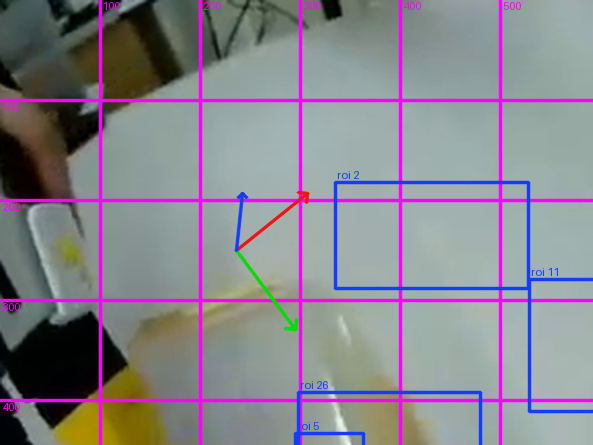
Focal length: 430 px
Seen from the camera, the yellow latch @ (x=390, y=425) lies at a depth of 18 centimeters.
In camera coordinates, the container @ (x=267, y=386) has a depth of 22 centimeters.
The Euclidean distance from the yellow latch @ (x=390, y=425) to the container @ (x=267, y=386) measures 7 centimeters.
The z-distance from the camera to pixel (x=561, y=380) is 17 centimeters.
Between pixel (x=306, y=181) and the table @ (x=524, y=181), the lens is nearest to the table @ (x=524, y=181).
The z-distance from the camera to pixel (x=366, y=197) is 29 centimeters.
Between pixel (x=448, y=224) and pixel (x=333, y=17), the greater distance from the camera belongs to pixel (x=333, y=17).
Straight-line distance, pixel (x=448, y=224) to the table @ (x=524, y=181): 6 centimeters.
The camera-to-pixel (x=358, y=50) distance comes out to 47 centimeters.
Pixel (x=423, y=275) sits 23 centimeters from the camera.
